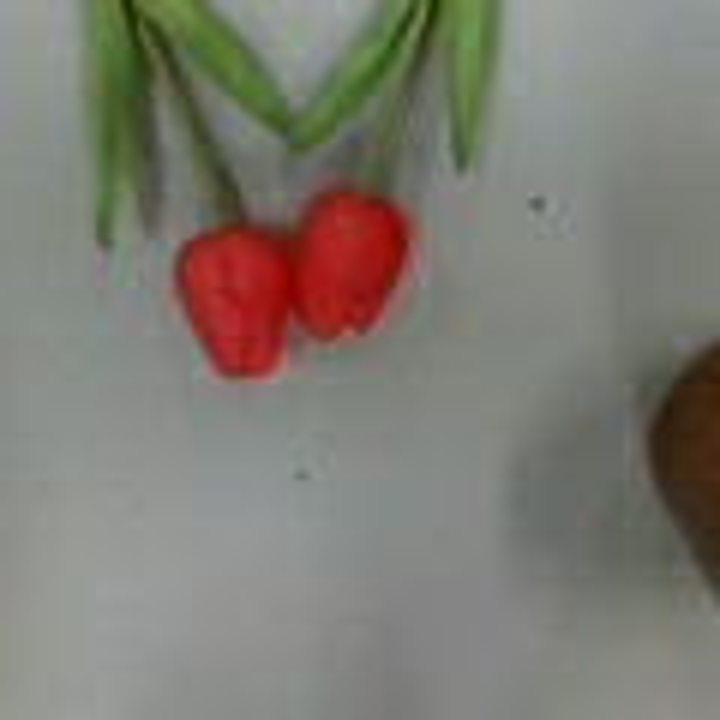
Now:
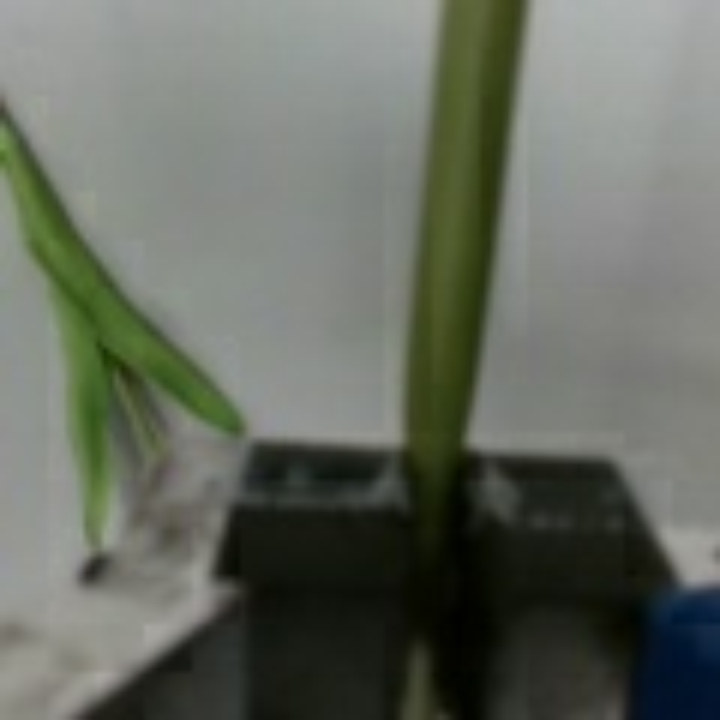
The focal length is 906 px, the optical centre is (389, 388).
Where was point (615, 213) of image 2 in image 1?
out of view
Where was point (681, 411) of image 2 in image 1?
out of view
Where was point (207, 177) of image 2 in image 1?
out of view
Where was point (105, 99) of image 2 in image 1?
out of view
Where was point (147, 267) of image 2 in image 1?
out of view
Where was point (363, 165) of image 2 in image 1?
out of view
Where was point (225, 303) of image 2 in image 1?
out of view
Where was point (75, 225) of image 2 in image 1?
out of view
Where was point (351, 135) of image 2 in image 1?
out of view
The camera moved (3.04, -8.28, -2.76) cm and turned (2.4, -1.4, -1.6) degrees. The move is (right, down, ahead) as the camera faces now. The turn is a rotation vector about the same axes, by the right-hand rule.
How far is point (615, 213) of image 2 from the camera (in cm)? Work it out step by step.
Same point in image 1: out of view, so can't triangulate
Depth ≈ 27.8 cm
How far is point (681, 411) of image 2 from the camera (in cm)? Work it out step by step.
Same point in image 1: out of view, so can't triangulate
Depth ≈ 29.4 cm
